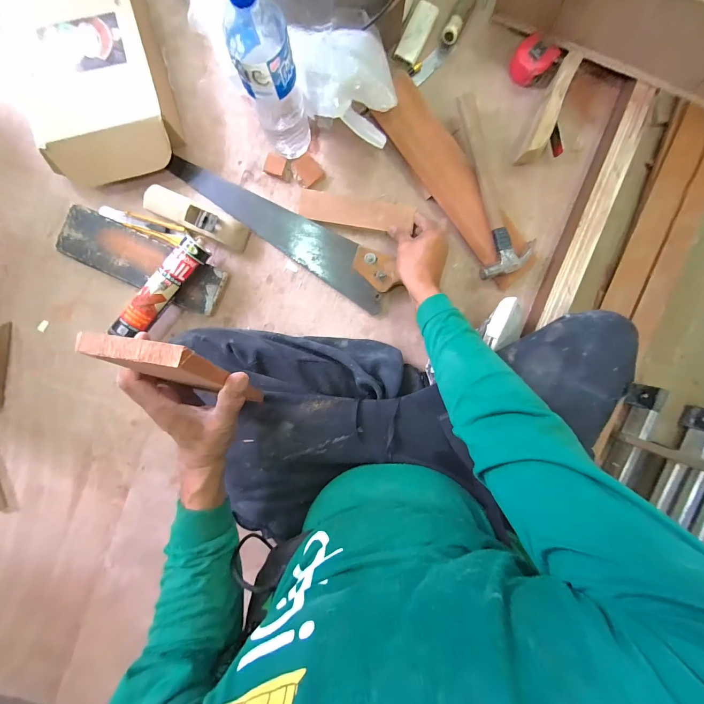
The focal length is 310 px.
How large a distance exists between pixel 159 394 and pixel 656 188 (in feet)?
3.811

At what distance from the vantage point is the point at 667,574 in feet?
0.625

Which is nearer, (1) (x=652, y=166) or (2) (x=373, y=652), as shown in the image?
(2) (x=373, y=652)

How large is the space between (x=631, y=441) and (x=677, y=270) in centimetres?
44.9

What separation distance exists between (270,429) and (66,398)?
0.416 m

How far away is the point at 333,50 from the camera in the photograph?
1.448 ft

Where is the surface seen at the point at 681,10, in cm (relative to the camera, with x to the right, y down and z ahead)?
(43.3, -44.8, 40.8)

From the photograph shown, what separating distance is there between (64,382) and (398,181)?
69.3 centimetres

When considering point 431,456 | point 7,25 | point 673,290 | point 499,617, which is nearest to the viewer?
point 499,617

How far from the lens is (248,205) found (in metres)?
0.535

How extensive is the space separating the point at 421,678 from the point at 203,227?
23.56 inches

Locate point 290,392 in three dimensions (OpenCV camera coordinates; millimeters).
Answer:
(-90, 59, 450)

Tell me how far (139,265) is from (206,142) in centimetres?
24.3

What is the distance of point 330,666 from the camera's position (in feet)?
0.686

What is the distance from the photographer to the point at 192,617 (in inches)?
12.77

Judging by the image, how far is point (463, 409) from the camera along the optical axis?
1.242 feet

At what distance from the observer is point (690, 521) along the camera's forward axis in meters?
0.694

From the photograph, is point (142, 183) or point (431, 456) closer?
point (431, 456)

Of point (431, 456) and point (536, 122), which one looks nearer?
point (431, 456)

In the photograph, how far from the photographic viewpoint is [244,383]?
0.980ft

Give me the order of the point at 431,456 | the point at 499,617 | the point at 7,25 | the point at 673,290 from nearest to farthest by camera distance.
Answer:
1. the point at 499,617
2. the point at 431,456
3. the point at 7,25
4. the point at 673,290

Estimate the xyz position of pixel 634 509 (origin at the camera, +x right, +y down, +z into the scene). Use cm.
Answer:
(21.0, 11.7, 23.1)

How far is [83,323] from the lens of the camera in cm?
54.0
